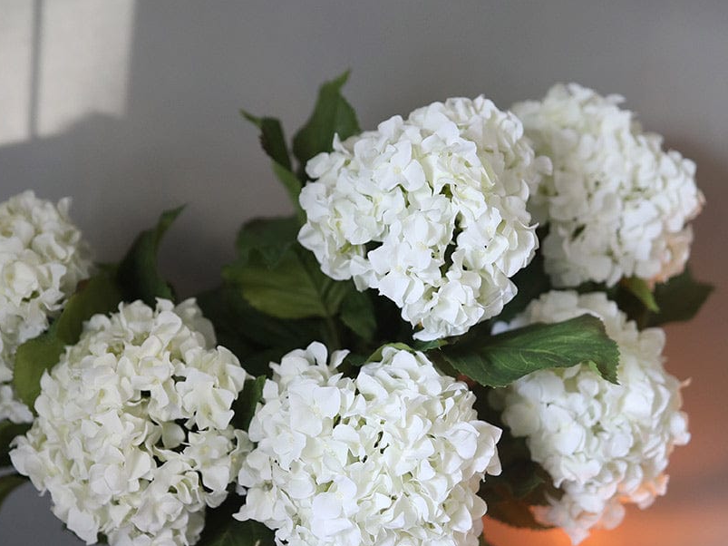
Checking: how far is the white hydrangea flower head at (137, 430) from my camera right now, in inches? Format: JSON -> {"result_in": 38.1}
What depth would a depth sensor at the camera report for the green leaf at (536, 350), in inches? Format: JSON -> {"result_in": 39.5}
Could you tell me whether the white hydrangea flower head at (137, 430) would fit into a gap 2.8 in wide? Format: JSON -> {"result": false}
